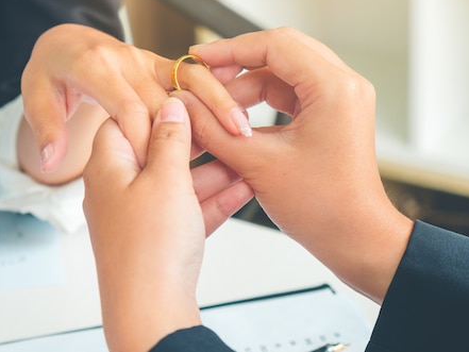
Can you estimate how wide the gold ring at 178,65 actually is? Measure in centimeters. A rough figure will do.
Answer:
2 centimeters
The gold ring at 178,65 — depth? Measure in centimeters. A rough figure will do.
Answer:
77 centimeters
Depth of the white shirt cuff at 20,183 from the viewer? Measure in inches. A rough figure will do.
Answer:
34 inches
